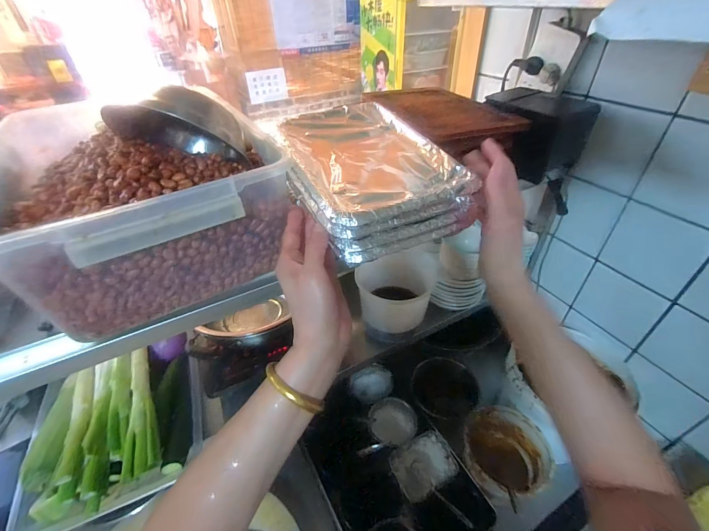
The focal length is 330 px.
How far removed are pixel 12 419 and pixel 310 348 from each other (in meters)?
0.741

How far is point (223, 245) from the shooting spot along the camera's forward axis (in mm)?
359

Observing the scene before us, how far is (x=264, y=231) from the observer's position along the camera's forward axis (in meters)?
0.381

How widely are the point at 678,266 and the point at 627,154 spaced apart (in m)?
0.226

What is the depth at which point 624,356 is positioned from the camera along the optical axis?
750mm

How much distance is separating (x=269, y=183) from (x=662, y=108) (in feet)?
2.168

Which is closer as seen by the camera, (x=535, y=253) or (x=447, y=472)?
(x=447, y=472)

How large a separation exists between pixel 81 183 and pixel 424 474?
0.818 meters

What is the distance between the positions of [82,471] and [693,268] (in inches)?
40.79

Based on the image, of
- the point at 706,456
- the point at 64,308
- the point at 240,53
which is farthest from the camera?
the point at 240,53

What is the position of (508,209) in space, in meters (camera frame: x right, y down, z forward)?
(0.157, -0.057, 0.339)

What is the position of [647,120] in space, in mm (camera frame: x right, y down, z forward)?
(506, -251, 576)

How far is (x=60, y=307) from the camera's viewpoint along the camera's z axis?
0.309m

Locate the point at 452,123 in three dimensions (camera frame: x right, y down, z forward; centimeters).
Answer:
(15.0, -21.9, 51.2)

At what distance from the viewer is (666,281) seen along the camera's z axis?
63.6 centimetres

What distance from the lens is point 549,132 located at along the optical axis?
1.747 ft

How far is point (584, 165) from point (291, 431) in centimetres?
73.7

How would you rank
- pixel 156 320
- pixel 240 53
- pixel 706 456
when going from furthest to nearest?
pixel 240 53 → pixel 706 456 → pixel 156 320

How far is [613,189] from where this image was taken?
2.164 ft

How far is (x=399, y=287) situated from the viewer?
74.2cm

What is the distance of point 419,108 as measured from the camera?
1.939 ft

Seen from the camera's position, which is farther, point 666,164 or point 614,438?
point 666,164

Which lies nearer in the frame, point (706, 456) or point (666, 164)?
point (666, 164)
